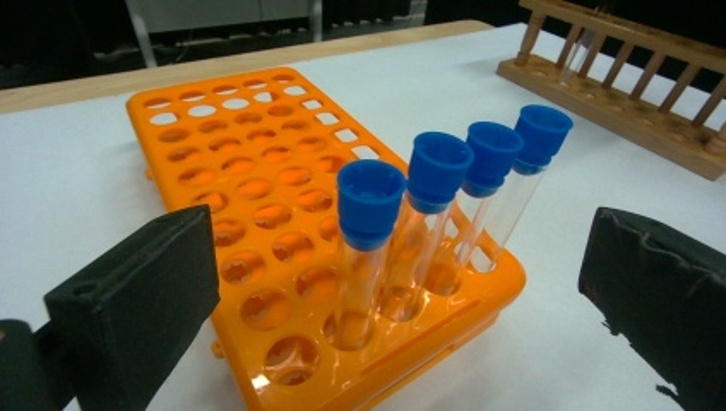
How much depth separates the spot at <557, 112> from the spot at <473, 105>? A rough figure will do. Don't use digits.
Twenty-six centimetres.
Which object has the greater depth, the spot at <447, 370> or the spot at <59, 33>?
The spot at <59, 33>.
I want to know how far the spot at <447, 370> is from the spot at <646, 381>. A rough figure will do. Don't use digits.
Ten centimetres.
So how much further back is the spot at <702, 120> than the spot at <646, 381>, then? A rough figure will do. Don't use digits.
Seventeen centimetres.
